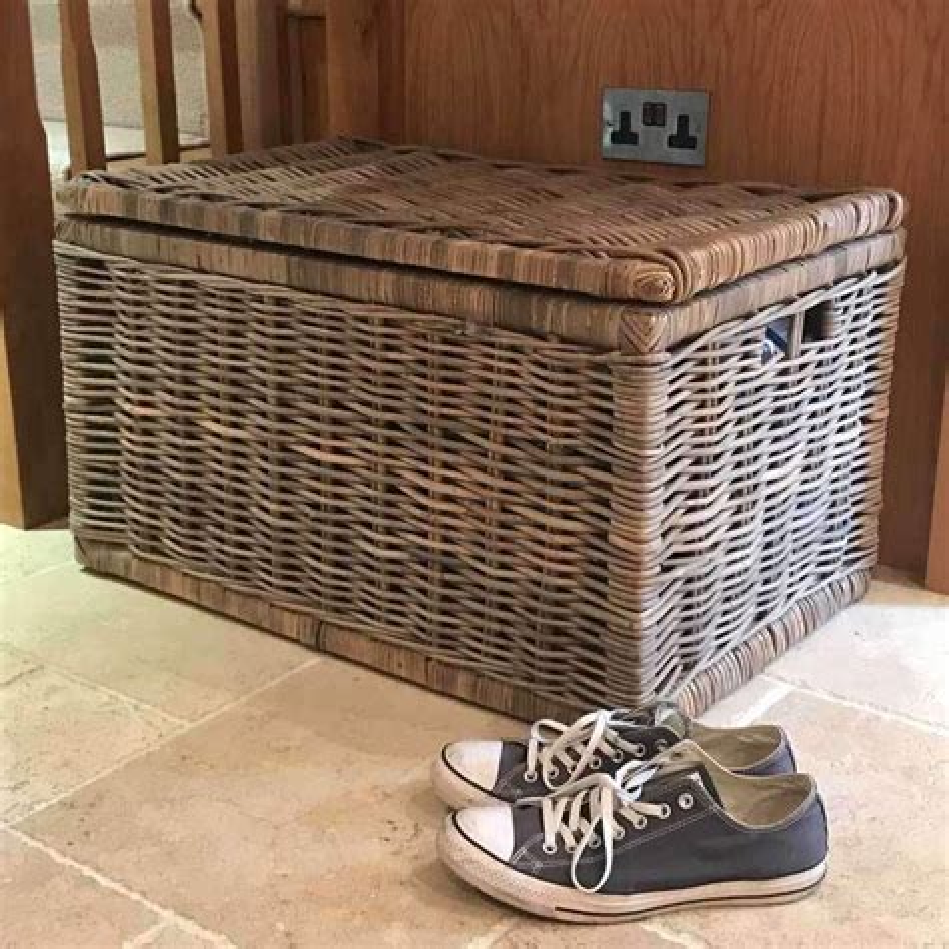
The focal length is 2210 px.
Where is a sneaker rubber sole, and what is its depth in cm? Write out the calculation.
Location: (607, 905)
Edge pixels: (443, 861), (807, 893)
Size in the image = sqrt((807 - 443)**2 + (893 - 861)**2) = 365 px
Physical size ~ 28.9 cm
Depth = focal length * physical size / size in the image = 2210 * 28.9 / 365 = 175.0 cm
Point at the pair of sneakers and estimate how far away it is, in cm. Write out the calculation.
Location: (633, 817)
Edge pixels: (453, 813), (825, 817)
Size in the image = sqrt((825 - 453)**2 + (817 - 813)**2) = 372 px
Physical size ~ 29.8 cm
Depth = focal length * physical size / size in the image = 2210 * 29.8 / 372 = 177.0 cm
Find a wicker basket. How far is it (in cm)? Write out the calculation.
Location: (485, 411)
Edge pixels: (65, 363), (881, 453)
Size in the image = sqrt((881 - 65)**2 + (453 - 363)**2) = 821 px
Physical size ~ 77.1 cm
Depth = focal length * physical size / size in the image = 2210 * 77.1 / 821 = 207.5 cm
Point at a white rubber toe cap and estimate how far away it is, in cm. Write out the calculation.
Location: (489, 829)
Edge pixels: (465, 809), (513, 847)
Size in the image = sqrt((513 - 465)**2 + (847 - 809)**2) = 61 px
Physical size ~ 4.9 cm
Depth = focal length * physical size / size in the image = 2210 * 4.9 / 61 = 177.5 cm
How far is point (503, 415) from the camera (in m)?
1.965
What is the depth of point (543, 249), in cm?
191.1
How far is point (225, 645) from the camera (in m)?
2.207
